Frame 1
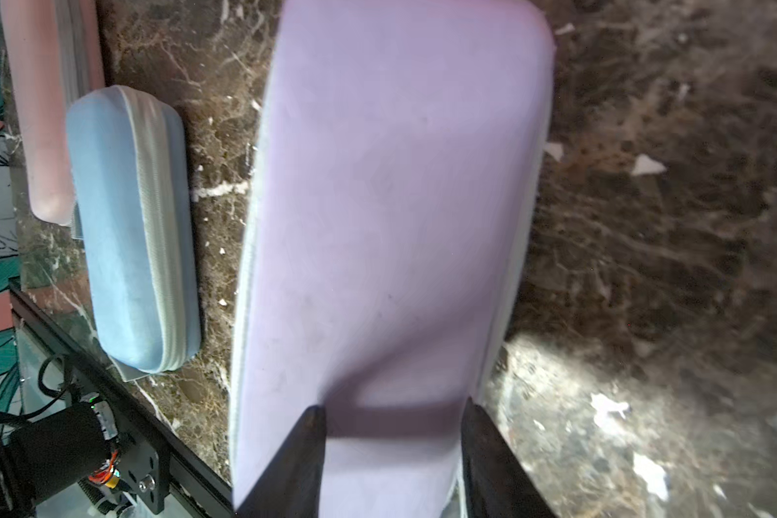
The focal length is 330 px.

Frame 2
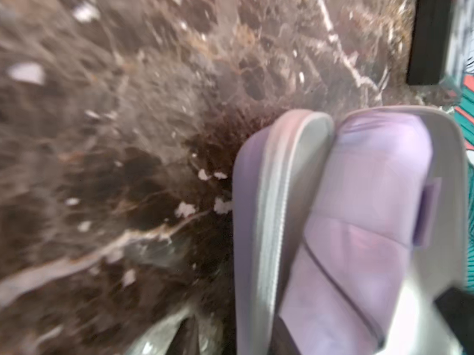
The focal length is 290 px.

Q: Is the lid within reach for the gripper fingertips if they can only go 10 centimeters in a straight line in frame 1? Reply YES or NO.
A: YES.
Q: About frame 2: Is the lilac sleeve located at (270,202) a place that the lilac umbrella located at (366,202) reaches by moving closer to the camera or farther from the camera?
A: Closer.
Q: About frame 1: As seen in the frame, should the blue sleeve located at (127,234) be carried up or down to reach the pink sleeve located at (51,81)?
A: Up.
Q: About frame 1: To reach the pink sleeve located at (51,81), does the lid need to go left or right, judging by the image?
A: Left.
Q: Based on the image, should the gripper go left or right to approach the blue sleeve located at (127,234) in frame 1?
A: Left.
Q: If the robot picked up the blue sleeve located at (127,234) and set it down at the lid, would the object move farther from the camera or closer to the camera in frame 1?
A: Closer.
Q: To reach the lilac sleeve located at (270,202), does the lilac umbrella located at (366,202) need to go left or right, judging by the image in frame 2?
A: Left.
